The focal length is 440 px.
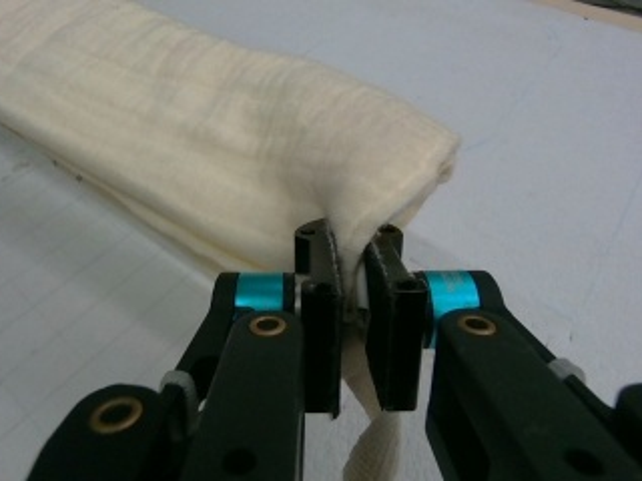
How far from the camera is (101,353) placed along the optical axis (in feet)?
0.526

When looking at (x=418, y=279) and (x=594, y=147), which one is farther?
(x=594, y=147)

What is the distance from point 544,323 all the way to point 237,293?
0.452ft

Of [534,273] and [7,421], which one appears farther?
[534,273]

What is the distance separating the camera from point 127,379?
0.507 ft

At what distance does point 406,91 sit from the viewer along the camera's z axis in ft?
0.870

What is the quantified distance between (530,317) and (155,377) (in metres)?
0.143

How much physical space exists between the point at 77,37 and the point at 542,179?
0.210 metres

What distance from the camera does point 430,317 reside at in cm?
7.9

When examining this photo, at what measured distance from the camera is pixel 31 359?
15.8 centimetres

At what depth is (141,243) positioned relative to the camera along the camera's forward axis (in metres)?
0.193

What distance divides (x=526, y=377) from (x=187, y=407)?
0.046 metres

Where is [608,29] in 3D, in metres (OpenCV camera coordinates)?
(0.200, -0.148, 0.312)

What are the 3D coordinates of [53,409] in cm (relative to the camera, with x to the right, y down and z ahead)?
(-9.4, 6.0, 14.8)

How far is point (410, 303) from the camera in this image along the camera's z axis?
0.249 ft

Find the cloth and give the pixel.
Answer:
(173,121)

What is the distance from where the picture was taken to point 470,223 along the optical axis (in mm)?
202

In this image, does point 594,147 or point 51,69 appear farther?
point 594,147
